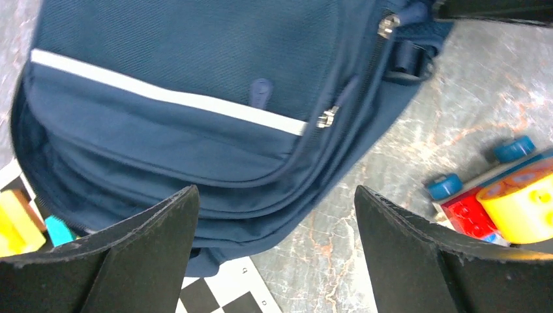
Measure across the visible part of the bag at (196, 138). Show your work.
True size ≈ 28.1 cm
Endpoints: (13, 138), (377, 138)
Apparent size = 377 − 13 = 364 px
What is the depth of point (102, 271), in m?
0.07
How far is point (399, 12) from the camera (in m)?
0.20
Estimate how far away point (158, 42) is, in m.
0.20
